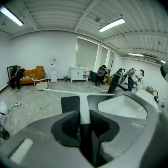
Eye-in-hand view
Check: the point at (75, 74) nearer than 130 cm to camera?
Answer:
no
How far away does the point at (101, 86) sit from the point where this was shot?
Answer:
Somewhere near 257 cm.
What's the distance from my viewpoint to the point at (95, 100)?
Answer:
Approximately 31 cm.
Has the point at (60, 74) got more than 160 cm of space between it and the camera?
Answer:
yes
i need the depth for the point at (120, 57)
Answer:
I'd say 378 cm.
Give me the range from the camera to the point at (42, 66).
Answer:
It's about 192 cm away.
